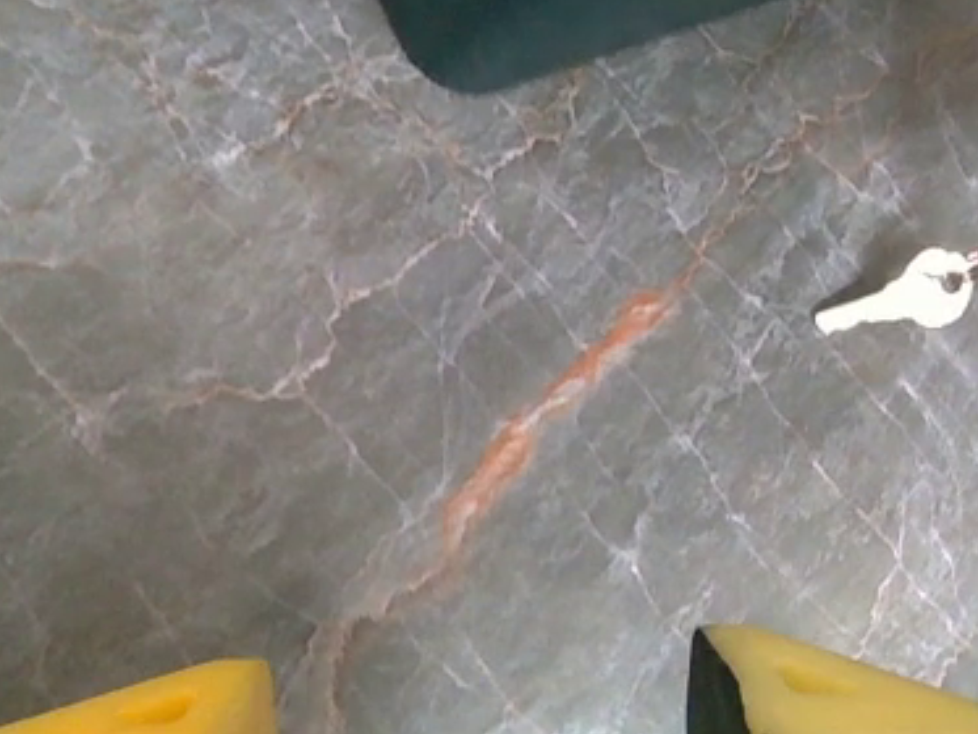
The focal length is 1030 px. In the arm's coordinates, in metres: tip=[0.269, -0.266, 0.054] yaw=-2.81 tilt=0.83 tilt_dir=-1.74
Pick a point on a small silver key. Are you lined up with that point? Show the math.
Small silver key: pixel (900, 294)
Where the gripper would land if lowered straight down: (326, 650)
Error right in the picture ≈ 0.100 m
Error up in the picture ≈ 0.055 m
Picture right, in the arm's axes = (cos(yaw), sin(yaw)) = (cos(-2.81), sin(-2.81)) = (-0.946, -0.326)
Picture up, in the arm's axes = (-sin(yaw), cos(yaw)) = (0.326, -0.946)
Move = error right × picture right + error up × picture up = 0.100 × (-0.946, -0.326) + 0.055 × (0.326, -0.946) = (-0.077, -0.085) m
Target = tip + move = (0.269, -0.266) + (-0.077, -0.085) = (0.192, -0.351) m
Length of the move = √((-0.077)² + (-0.085)²) = 0.115 m
Lined up (within 0.02 m)? 0.115 ≥ 0.02, so no
